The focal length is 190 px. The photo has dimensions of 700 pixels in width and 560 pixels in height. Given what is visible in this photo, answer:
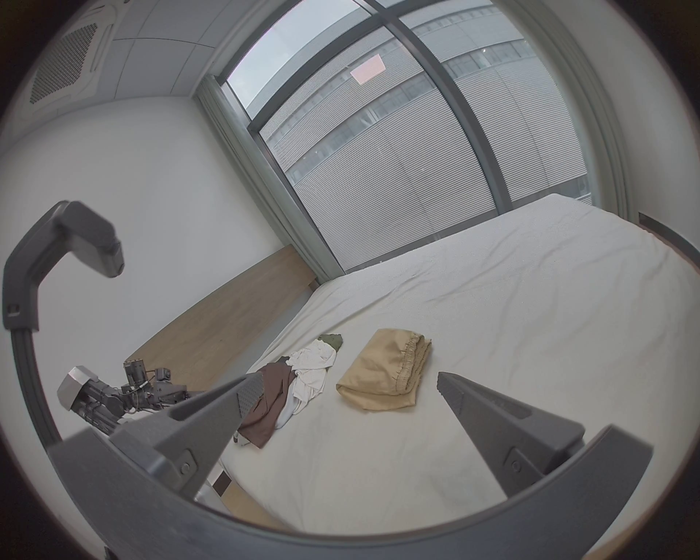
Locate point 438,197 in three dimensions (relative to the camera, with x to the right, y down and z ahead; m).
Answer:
(0.623, -0.584, 1.184)

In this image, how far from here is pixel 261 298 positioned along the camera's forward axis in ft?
4.093

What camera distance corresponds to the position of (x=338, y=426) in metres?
0.429

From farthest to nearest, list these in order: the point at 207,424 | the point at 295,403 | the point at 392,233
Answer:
the point at 392,233 → the point at 295,403 → the point at 207,424

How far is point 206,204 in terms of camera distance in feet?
3.783

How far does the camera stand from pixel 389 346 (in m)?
0.553

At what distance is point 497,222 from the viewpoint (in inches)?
35.39

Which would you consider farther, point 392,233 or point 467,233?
point 392,233

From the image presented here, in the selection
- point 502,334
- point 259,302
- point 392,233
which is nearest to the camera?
point 502,334

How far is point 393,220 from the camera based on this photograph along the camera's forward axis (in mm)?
1373

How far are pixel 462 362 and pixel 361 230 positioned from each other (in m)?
1.270

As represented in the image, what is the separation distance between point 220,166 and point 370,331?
1.805 meters

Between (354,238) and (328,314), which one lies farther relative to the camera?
(354,238)

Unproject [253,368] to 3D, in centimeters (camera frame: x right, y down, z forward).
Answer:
(-54.5, 48.8, 94.8)

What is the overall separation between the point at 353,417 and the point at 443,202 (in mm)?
1347

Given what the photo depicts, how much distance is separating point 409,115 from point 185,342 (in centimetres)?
192.8

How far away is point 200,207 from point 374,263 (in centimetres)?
143.8

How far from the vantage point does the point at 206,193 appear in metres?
1.163

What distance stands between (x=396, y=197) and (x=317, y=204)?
665 millimetres

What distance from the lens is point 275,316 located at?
1.285 m

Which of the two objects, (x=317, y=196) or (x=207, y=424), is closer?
(x=207, y=424)

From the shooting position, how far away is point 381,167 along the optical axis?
1224mm

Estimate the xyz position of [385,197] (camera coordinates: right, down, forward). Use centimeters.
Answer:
(26.6, -61.7, 131.5)
